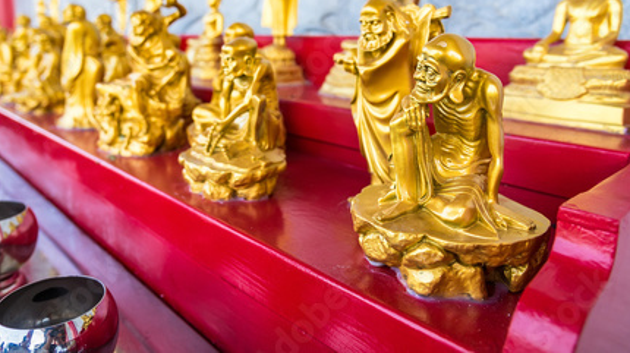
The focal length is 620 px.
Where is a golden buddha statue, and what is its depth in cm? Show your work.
Location: (450, 186)
Edge pixels: (441, 37), (456, 295)
Apparent span = sqrt((456 - 441)^2 + (295 - 37)^2) = 258 px
Actual span: about 19.5 cm
Depth = focal length * actual span / apparent span = 620 * 19.5 / 258 = 46.9 cm
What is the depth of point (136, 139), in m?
0.833
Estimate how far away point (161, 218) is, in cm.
66.4
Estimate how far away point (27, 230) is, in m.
0.679
